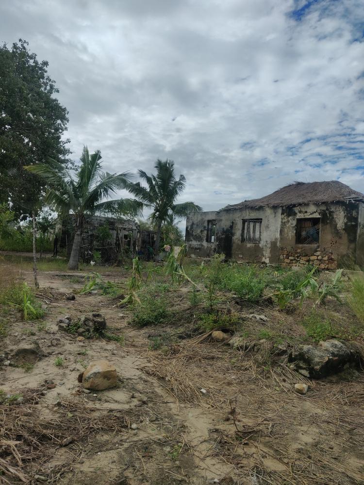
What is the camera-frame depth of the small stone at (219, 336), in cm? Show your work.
Edge pixels: (211, 336), (230, 336)
Physical span across the line of sight ≈ 26.2 cm
Apparent span = 230 - 211 = 19 px
Focal length ≈ 320 px
Depth = focal length * physical span / apparent span = 320 * 26.2 / 19 = 441.3 cm
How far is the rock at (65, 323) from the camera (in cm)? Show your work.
Edge pixels: (67, 315), (61, 331)
Physical span across the line of sight ≈ 22.1 cm
Apparent span = sqrt((67 - 61)^2 + (331 - 315)^2) = 17 px
Depth = focal length * physical span / apparent span = 320 * 22.1 / 17 = 416.0 cm
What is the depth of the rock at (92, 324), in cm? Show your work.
Edge pixels: (80, 323), (106, 323)
Physical span across the line of sight ≈ 34.9 cm
Apparent span = 106 - 80 = 26 px
Depth = focal length * physical span / apparent span = 320 * 34.9 / 26 = 429.5 cm
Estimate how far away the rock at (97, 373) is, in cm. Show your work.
Edge pixels: (82, 376), (118, 376)
Physical span across the line of sight ≈ 31.0 cm
Apparent span = 118 - 82 = 36 px
Depth = focal length * physical span / apparent span = 320 * 31.0 / 36 = 275.6 cm
